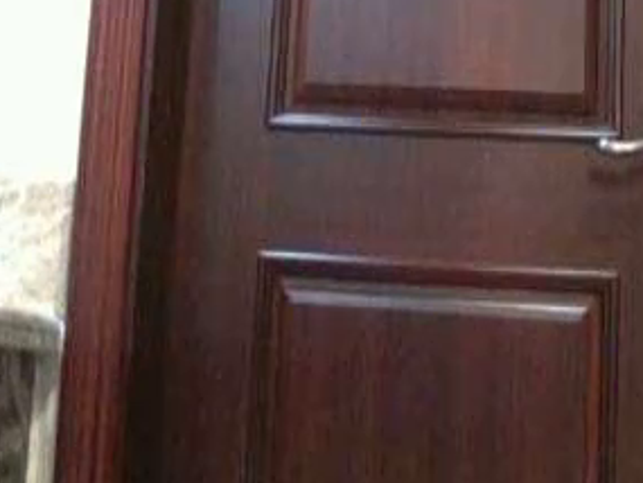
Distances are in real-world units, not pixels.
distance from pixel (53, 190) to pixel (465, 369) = 533 mm
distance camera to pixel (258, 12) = 994 mm
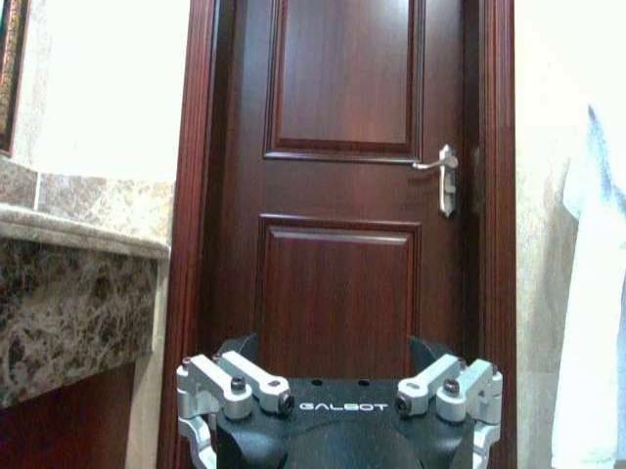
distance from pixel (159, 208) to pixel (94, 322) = 326 mm
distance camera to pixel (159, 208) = 849 mm
